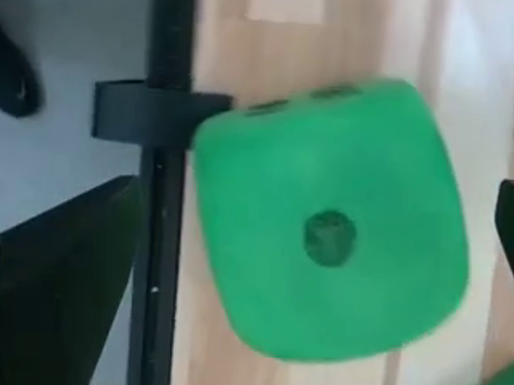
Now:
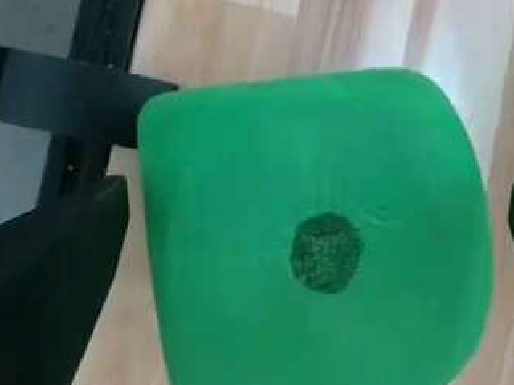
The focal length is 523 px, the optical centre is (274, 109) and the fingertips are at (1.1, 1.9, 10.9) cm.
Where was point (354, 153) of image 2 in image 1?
[343, 164]
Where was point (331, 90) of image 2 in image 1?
[324, 117]
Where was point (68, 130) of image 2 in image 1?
[153, 142]
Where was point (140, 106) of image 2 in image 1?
[197, 125]
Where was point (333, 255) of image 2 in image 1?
[335, 240]
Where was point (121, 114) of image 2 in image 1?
[189, 126]
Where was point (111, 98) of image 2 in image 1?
[180, 114]
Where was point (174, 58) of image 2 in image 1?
[226, 73]
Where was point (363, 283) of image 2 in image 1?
[360, 260]
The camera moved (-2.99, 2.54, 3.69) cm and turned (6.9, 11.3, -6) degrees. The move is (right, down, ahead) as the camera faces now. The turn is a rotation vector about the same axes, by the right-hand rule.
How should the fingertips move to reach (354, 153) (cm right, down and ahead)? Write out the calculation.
Same point in image 1: (343, 164)
Lens distortion: small
Corrected for the turn = (343, 164) rotated by (-6.9, -11.3, 6) degrees = (230, 230)
Shift in x = 230 - 354 = -124 px
Pixels from centre = 230 - 274 = -44 px
Depth = (focal length · move right - pixels from centre · move ahead) / shift = (523 · (-2.99) - (-44) · 3.69) / (-124) = (-1563.77 - (-162.36)) / (-124) = -1401.41 / (-124) = 11.3 cm
Right of the camera = (x - centre x) · depth / focal length = (354 - 274) · 11.3 / 523 = 1.7 cm
Down from the camera = (y - centre y) · depth / focal length = (153 - 109) · 11.3 / 523 = 1.0 cm
Offset = (right, down, depth) - fingertips = (1.7, 1.0, 11.3) - (1.1, 1.9, 10.9) = (0.6, -0.9, 0.4) cm
Would the fingertips close on that exact spot? maybe
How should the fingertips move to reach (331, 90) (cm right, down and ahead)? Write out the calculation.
Same point in image 1: (324, 117)
Lens distortion: small
Corrected for the turn = (324, 117) rotated by (-6.9, -11.3, 6) degrees = (216, 180)
Shift in x = 216 - 331 = -115 px
Pixels from centre = 216 - 274 = -58 px
Depth = (focal length · move right - pixels from centre · move ahead) / shift = (523 · (-2.99) - (-58) · 3.69) / (-115) = (-1563.77 - (-214.02)) / (-115) = -1349.75 / (-115) = 11.7 cm
Right of the camera = (x - centre x) · depth / focal length = (331 - 274) · 11.7 / 523 = 1.3 cm
Down from the camera = (y - centre y) · depth / focal length = (90 - 109) · 11.7 / 523 = -0.4 cm
Offset = (right, down, depth) - fingertips = (1.3, -0.4, 11.7) - (1.1, 1.9, 10.9) = (0.2, -2.3, 0.8) cm
Would the fingertips close on that exact spot? no
